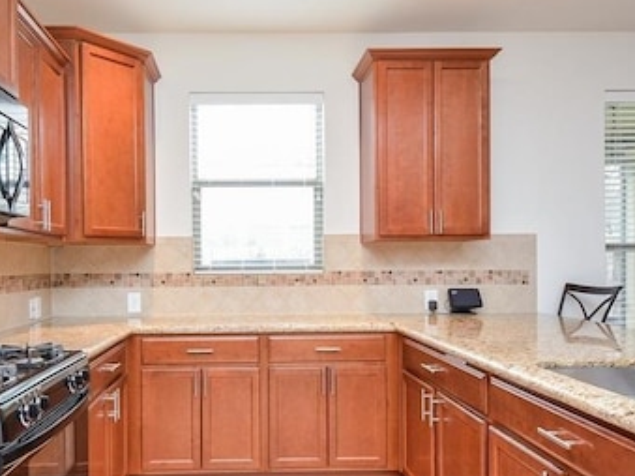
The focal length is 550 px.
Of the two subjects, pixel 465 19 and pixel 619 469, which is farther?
pixel 465 19

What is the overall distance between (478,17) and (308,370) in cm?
240

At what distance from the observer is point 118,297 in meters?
3.37

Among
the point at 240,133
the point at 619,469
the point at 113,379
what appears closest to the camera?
the point at 619,469

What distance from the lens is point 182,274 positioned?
3.46 metres

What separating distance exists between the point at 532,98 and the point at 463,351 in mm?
2361

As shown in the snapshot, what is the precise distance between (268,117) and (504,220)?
1.70 meters

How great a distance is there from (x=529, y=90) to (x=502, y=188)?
0.67 metres

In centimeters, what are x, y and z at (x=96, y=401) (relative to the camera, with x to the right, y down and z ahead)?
(-92, 68, 214)

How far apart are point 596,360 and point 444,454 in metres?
0.79

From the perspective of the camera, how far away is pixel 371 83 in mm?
3398

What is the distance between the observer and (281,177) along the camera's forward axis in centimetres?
363

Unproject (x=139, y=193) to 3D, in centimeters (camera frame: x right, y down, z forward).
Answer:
(-105, -25, 312)

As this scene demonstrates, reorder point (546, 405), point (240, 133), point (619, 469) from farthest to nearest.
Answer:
point (240, 133) → point (546, 405) → point (619, 469)

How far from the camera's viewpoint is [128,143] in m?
3.07

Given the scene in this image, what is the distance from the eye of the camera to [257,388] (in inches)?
113

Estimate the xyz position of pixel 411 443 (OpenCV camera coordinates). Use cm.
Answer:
(47, 106, 283)

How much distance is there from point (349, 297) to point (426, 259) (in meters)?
0.56

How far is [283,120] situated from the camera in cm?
365

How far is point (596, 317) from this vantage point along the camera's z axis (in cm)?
372

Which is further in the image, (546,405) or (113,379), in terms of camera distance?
(113,379)

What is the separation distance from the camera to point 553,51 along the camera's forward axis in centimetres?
392

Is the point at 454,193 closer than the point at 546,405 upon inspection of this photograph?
No
